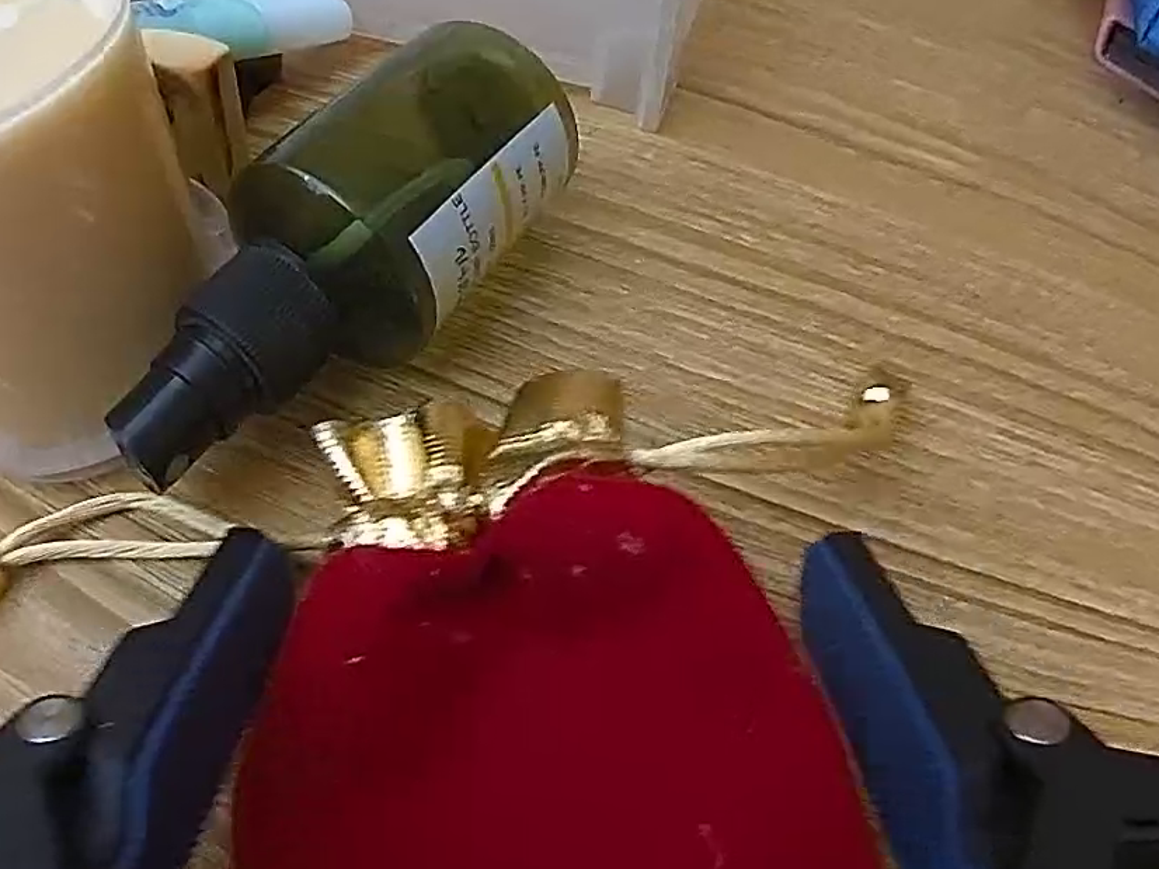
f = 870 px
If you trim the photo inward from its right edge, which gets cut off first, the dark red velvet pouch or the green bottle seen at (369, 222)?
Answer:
The dark red velvet pouch.
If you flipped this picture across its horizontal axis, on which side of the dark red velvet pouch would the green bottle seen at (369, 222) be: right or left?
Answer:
Left.
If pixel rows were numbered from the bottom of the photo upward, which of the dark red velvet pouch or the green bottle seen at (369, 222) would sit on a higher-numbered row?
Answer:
The green bottle.
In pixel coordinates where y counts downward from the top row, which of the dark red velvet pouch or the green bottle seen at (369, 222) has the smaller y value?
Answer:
The green bottle.
